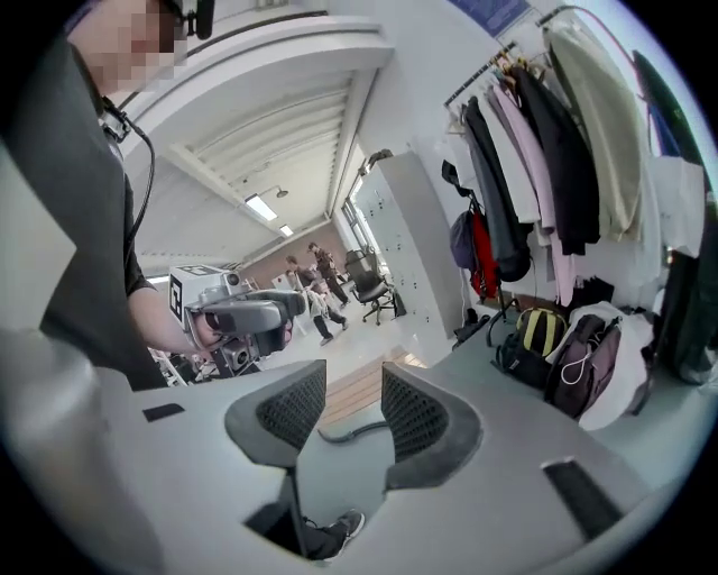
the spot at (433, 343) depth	172 cm
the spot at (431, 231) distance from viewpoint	146 cm
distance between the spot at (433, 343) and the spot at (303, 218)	429 cm
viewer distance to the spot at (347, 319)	345 cm
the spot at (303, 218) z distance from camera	439 cm
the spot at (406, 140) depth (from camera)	134 cm
